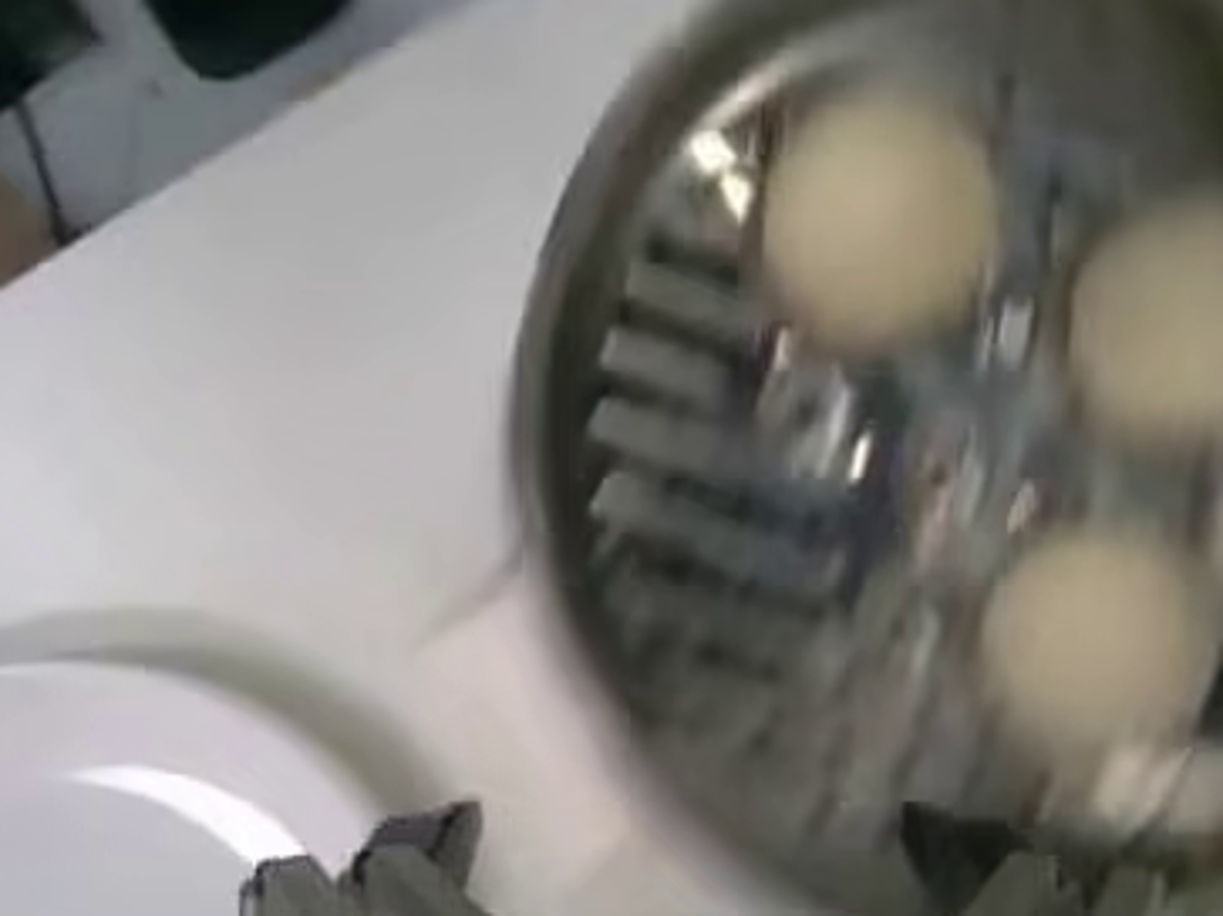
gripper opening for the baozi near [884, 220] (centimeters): 7.7
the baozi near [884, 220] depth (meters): 0.347
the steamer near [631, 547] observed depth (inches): 13.8
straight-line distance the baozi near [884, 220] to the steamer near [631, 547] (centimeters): 12.8
